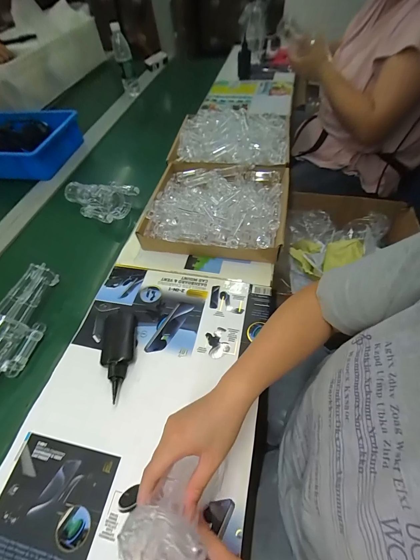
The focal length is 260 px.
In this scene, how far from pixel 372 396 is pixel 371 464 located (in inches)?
2.23

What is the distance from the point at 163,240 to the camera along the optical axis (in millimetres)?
547

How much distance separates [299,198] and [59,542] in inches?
34.12

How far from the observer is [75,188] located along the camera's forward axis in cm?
70.0

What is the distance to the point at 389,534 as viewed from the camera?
0.204m

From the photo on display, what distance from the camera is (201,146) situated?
2.277 ft

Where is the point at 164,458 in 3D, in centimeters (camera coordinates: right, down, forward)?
(-4.6, 18.0, 26.6)

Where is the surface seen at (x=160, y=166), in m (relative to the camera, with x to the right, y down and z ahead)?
(-0.258, -0.587, 1.370)

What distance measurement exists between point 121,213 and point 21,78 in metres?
0.824

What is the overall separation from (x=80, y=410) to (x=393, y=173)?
3.359 ft

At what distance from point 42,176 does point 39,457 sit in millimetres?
760

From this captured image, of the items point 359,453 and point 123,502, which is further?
point 123,502

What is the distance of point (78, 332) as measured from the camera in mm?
489

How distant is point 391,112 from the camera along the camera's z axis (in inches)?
25.80

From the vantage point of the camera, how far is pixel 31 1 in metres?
1.121

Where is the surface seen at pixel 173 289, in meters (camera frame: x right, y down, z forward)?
(-0.074, 0.018, 0.533)

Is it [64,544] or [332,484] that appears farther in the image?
[64,544]

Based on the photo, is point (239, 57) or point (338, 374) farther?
point (239, 57)

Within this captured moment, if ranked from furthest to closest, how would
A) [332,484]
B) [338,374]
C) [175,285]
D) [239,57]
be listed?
[239,57], [175,285], [338,374], [332,484]

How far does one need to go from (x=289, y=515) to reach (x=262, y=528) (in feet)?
0.155

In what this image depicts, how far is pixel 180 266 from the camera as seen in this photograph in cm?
56.5

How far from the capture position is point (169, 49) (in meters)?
1.629

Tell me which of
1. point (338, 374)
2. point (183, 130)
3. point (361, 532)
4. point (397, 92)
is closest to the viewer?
point (361, 532)
